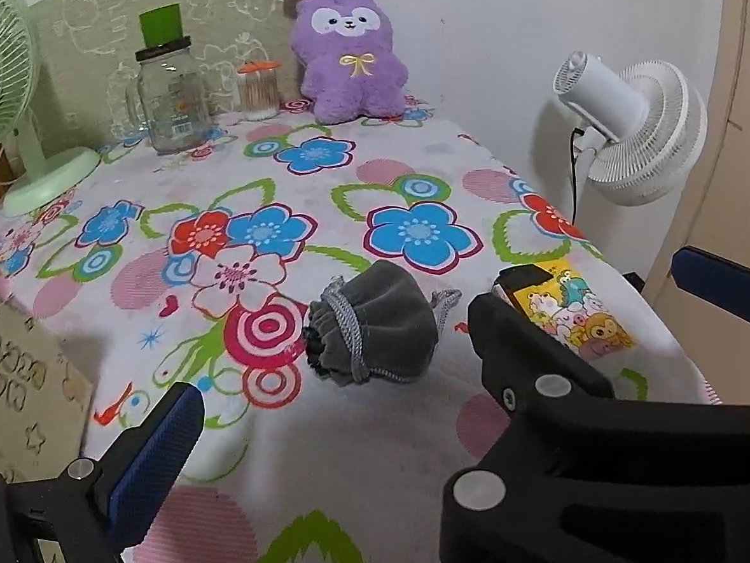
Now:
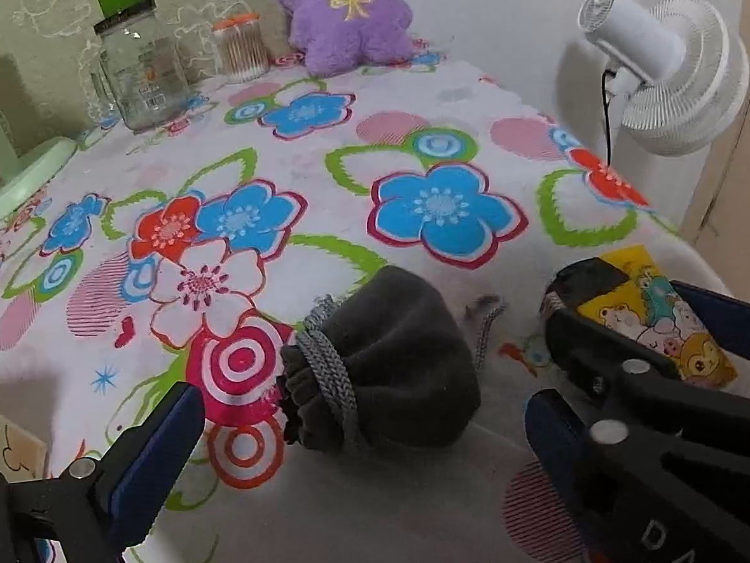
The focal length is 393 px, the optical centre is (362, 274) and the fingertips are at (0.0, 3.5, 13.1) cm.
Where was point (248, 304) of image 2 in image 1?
[273, 290]
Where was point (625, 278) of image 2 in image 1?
[550, 277]
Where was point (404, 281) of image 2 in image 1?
[393, 269]
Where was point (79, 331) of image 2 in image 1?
[124, 304]
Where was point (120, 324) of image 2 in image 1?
[164, 300]
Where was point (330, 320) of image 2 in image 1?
[343, 290]
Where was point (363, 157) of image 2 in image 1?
[361, 193]
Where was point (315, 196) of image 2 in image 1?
[323, 219]
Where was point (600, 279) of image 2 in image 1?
[532, 277]
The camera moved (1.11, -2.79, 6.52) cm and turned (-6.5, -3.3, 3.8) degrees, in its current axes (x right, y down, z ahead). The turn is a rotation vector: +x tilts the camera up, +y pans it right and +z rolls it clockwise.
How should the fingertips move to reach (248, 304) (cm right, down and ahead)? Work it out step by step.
Match in image 1: (273, 290)
Lens distortion: small
Without the rotation = (273, 290) rotated by (6.5, 3.3, -3.8) degrees = (296, 251)
Parallax in y = 251 − 304 = -53 px
Pixels from centre = 251 − 274 = -23 px
Depth = (focal length × move down − pixels from centre × move ahead) ÷ parallax = (393 × (-2.79) − (-23) × 6.52) ÷ (-53) = (-1096.47 − (-149.96)) ÷ (-53) = -946.51 ÷ (-53) = 17.9 cm
Right of the camera ≈ -5.4 cm
Down from the camera ≈ 1.4 cm
From the fingertips = (right, down, depth) − fingertips = (-5.4, 1.4, 17.9) − (0.0, 3.5, 13.1) = (-5.4, -2.1, 4.8) cm
Would the fingertips close on that exact spot? no
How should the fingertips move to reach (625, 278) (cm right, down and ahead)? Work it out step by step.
Match in image 1: (550, 277)
Lens distortion: large, but it has little effect on this depth
Without the rotation = (550, 277) rotated by (6.5, 3.3, -3.8) degrees = (578, 218)
Parallax in y = 218 − 278 = -60 px
Pixels from centre = 218 − 274 = -56 px
Depth = (focal length × move down − pixels from centre × move ahead) ÷ parallax = (393 × (-2.79) − (-56) × 6.52) ÷ (-60) = (-1096.47 − (-365.12)) ÷ (-60) = -731.35 ÷ (-60) = 12.2 cm
Right of the camera ≈ 9.7 cm
Down from the camera ≈ 0.2 cm
From the fingertips = (right, down, depth) − fingertips = (9.7, 0.2, 12.2) − (0.0, 3.5, 13.1) = (9.7, -3.3, -0.9) cm
Would the fingertips close on that exact spot? no
